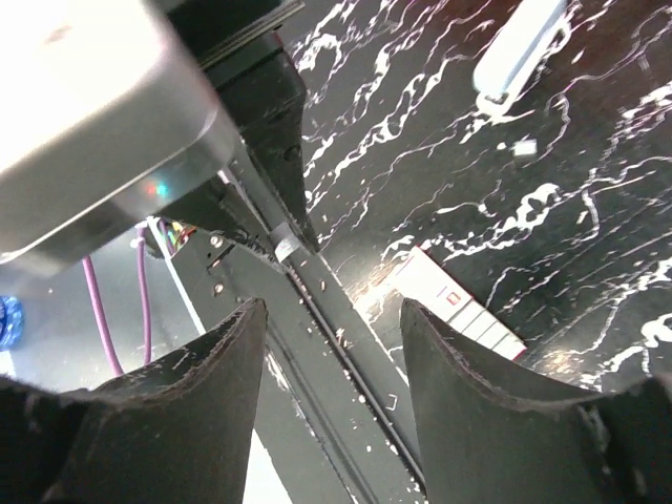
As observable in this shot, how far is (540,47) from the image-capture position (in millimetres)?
345

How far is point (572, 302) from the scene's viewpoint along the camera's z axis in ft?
1.052

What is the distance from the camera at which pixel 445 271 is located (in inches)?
14.45

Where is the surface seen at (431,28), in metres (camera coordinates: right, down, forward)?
(0.092, -0.230, 0.412)

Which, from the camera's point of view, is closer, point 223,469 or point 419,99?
point 223,469

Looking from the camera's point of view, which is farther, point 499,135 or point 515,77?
point 499,135

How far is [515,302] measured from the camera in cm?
33.9

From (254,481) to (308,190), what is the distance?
304 mm

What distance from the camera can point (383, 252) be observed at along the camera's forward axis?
0.395m

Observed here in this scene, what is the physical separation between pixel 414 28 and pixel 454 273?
0.257m

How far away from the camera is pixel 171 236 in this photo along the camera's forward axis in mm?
518

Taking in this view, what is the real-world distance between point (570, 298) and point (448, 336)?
0.266 m

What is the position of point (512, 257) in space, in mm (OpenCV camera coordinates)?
(145, 1, 345)

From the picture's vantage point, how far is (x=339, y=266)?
1.356 ft

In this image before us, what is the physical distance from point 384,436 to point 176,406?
33.7cm

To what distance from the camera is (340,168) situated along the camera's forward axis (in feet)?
1.414

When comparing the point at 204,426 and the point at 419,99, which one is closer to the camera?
the point at 204,426

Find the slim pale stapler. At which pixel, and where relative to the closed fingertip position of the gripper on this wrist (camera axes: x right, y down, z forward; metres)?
(520, 47), offset (0.145, -0.185, 0.174)
